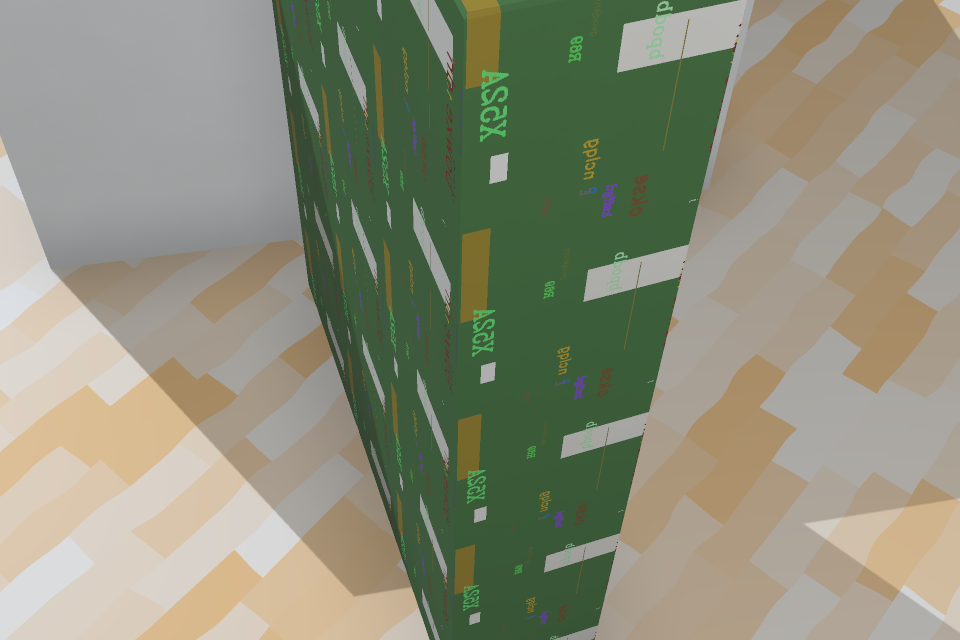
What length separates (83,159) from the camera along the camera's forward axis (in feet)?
1.617

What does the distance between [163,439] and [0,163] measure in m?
0.181

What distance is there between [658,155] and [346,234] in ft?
0.543

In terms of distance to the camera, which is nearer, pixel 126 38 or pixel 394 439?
pixel 394 439

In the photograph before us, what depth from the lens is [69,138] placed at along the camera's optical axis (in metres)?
0.483

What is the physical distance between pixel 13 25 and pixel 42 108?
1.54 inches

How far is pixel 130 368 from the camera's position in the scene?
506 millimetres

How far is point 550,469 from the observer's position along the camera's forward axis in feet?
1.047

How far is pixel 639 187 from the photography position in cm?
24.3

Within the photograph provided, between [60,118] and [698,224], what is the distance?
0.279 m

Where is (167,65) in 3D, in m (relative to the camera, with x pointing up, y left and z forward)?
(0.096, 0.118, 0.465)

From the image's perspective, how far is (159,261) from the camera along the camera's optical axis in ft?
1.778

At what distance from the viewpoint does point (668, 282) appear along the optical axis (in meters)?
0.272

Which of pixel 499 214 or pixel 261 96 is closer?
pixel 499 214

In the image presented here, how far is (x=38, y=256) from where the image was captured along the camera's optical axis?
0.542 meters

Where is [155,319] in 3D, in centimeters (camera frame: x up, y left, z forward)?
(0.0, 13.8, 52.2)

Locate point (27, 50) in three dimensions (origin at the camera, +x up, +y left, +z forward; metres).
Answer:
(0.098, 0.165, 0.448)

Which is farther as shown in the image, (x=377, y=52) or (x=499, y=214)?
(x=377, y=52)

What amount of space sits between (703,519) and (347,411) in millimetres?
146

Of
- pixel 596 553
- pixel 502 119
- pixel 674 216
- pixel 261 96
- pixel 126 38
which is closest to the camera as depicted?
pixel 502 119

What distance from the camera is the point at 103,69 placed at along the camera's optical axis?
18.13 inches

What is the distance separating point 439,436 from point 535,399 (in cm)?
3.4

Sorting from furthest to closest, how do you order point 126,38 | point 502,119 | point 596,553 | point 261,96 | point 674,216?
point 261,96 → point 126,38 → point 596,553 → point 674,216 → point 502,119
